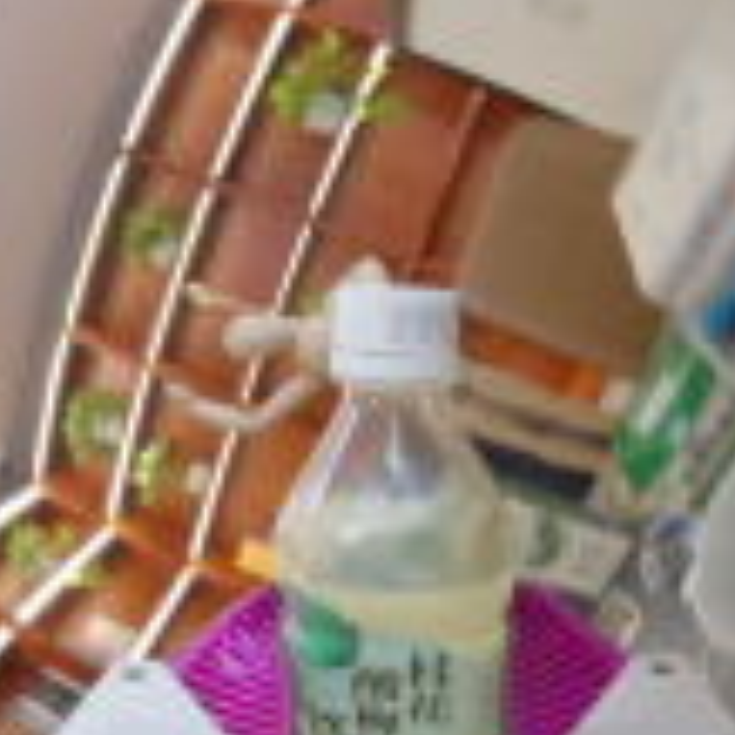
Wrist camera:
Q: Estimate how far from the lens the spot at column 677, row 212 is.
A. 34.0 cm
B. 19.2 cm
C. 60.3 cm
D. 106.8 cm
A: A
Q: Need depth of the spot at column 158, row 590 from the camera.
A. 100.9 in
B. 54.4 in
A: A
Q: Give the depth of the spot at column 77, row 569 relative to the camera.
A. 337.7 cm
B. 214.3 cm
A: B
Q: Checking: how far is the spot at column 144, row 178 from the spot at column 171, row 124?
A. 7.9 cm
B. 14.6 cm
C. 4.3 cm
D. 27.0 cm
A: D
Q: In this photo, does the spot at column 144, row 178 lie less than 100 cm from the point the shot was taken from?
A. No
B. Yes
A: A
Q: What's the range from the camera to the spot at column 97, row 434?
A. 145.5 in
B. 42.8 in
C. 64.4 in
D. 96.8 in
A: D
